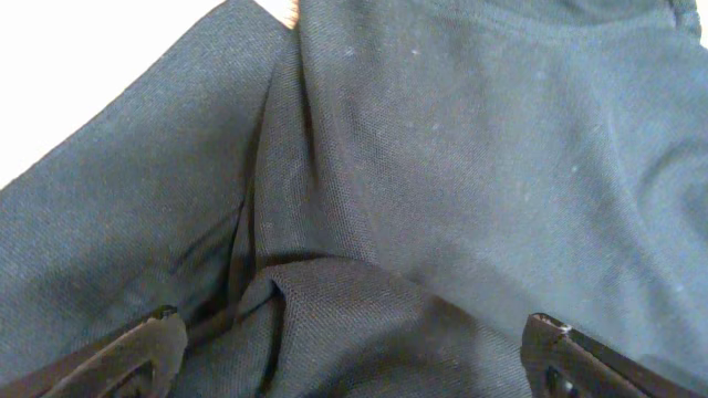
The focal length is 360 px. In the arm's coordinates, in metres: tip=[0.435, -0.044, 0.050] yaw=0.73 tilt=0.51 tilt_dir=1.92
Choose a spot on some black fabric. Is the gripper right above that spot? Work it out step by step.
Black fabric: pixel (406, 171)
Spot straight below the gripper: (325, 281)
Gap right in the image ≈ 0.036 m
Gap up in the image ≈ 0.047 m
Image right, in the arm's axes = (cos(yaw), sin(yaw)) = (cos(0.73), sin(0.73)) = (0.745, 0.667)
Image up, in the arm's axes = (-sin(yaw), cos(yaw)) = (-0.667, 0.745)
Move = gap right × image right + gap up × image up = 0.036 × (0.745, 0.667) + 0.047 × (-0.667, 0.745) = (-0.005, 0.059) m
New position = tip + move = (0.435, -0.044) + (-0.005, 0.059) = (0.430, 0.015) m
Distance to move = √((-0.005)² + 0.059²) = 0.059 m
Lined up (within 0.02 m)? 0.059 ≥ 0.02, so no
